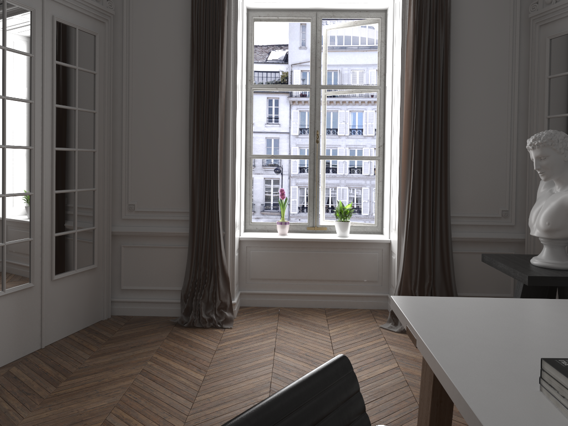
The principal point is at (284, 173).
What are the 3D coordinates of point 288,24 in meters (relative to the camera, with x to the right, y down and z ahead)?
(0.07, -2.42, 7.95)

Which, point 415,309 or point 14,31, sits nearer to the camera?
point 415,309

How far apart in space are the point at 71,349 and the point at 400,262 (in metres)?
2.77

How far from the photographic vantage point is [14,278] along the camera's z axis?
3438 mm

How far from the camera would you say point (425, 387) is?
2111mm

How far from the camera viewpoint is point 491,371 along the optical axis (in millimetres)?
1593

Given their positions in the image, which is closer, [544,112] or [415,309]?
[415,309]

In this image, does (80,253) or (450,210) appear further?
(450,210)

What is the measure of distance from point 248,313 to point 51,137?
7.61 feet

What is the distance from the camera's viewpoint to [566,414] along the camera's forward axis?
51.7 inches

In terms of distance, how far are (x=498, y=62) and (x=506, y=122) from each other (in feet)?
1.78

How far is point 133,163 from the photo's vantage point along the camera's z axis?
4.50m

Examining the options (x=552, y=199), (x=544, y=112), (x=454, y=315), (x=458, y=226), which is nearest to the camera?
(x=454, y=315)

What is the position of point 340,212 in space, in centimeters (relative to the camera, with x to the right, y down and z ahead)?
(57, 40, 491)

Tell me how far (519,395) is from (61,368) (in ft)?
9.84

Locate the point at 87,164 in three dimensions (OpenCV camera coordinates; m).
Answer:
(-1.66, -0.07, 4.15)

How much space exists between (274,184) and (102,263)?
397 cm

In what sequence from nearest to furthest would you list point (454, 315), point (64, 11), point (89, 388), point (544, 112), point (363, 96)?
point (454, 315)
point (89, 388)
point (64, 11)
point (544, 112)
point (363, 96)

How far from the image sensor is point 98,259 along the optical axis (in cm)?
430

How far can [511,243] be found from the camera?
4.44 m

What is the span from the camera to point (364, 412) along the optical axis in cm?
124

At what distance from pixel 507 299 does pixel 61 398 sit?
2.59 m

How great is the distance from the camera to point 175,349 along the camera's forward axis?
370 cm
